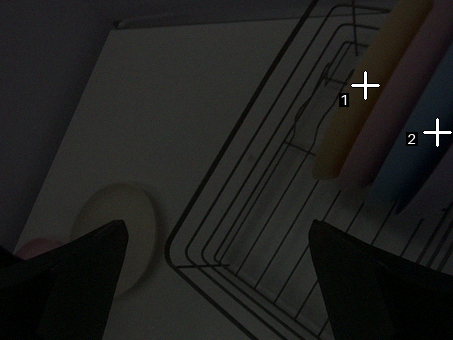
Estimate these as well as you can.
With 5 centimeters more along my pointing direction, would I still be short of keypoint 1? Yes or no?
yes
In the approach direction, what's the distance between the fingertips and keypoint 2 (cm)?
8.0
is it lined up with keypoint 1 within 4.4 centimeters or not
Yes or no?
no
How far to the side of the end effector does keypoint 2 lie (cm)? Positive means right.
14.9
